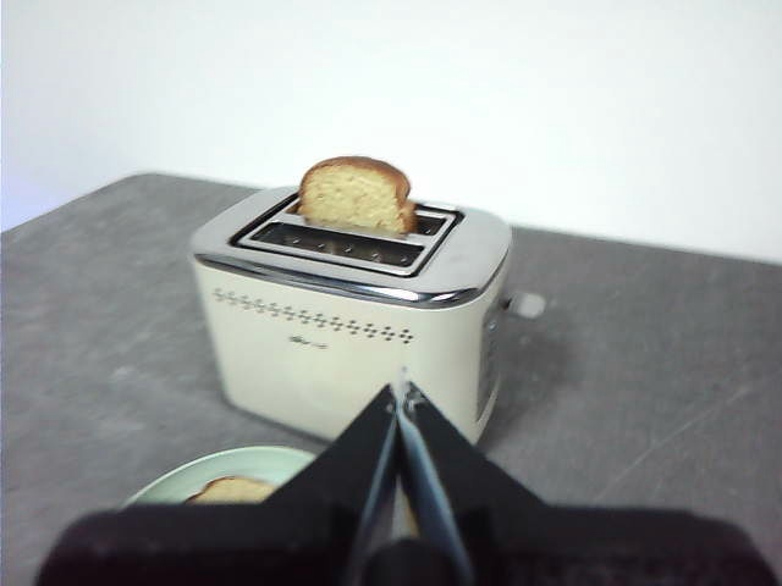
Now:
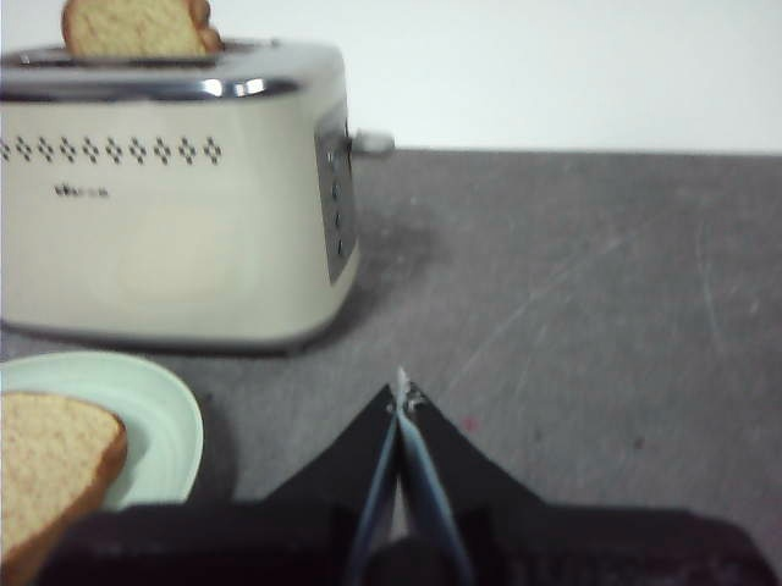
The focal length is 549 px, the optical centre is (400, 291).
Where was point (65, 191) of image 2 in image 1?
[298, 341]
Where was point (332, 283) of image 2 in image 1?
[477, 419]
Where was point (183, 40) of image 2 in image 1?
[388, 212]
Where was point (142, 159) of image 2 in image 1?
[355, 332]
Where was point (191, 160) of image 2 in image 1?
[389, 339]
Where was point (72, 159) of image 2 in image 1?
[306, 323]
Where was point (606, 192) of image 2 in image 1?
[749, 321]
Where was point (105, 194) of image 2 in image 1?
[326, 348]
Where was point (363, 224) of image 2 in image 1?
[505, 325]
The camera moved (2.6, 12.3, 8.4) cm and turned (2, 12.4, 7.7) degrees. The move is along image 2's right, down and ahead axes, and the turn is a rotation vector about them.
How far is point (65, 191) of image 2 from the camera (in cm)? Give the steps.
Same point in image 1: (298, 341)
Lens distortion: small
With the camera's turn undone = (298, 341) rotated by (-2, -12.4, -7.7) degrees = (177, 387)
Shift in y = 387 - 191 = 196 px
Pixels from centre = 387 - 291 = 96 px
Depth = (focal length * move down - pixels from centre * move ahead) / shift = (549 * 12.3 - 96 * 8.4) / 196 = (6752.7 - 806.4) / 196 = 5946.3 / 196 = 30.3 cm
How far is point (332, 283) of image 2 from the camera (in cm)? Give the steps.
Same point in image 1: (477, 419)
Lens distortion: small
With the camera's turn undone = (477, 419) rotated by (-2, -12.4, -7.7) degrees = (376, 434)
Shift in y = 434 - 283 = 151 px
Pixels from centre = 434 - 291 = 143 px
Depth = (focal length * move down - pixels from centre * move ahead) / shift = (549 * 12.3 - 143 * 8.4) / 151 = (6752.7 - 1201.2) / 151 = 5551.5 / 151 = 36.8 cm
